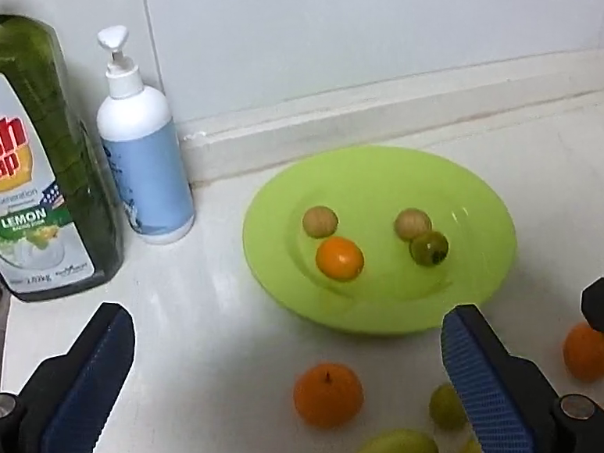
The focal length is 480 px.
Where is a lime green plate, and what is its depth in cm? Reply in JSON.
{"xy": [369, 187], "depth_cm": 44.3}
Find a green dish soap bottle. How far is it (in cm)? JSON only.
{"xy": [17, 162], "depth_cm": 28.5}
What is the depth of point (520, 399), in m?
0.074
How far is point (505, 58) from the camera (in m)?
0.532
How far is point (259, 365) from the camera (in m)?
0.308
